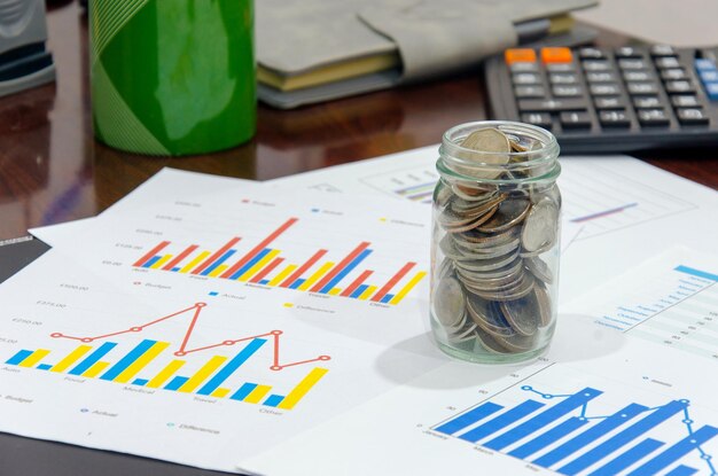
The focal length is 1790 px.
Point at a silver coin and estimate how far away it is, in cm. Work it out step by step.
Position in the image: (540, 226)
Edges: (530, 251), (549, 200)
Apparent size = sqrt((549 - 530)**2 + (251 - 200)**2) = 54 px
True size ~ 2.8 cm
Depth = focal length * true size / apparent size = 1790 * 2.8 / 54 = 92.8 cm
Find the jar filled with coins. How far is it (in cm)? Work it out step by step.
Position in the image: (496, 242)
Edges: (491, 361), (500, 121)
Apparent size = sqrt((500 - 491)**2 + (361 - 121)**2) = 240 px
True size ~ 12.4 cm
Depth = focal length * true size / apparent size = 1790 * 12.4 / 240 = 92.5 cm
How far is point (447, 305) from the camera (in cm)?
93.3
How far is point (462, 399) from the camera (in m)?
0.90
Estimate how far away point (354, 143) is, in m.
1.26
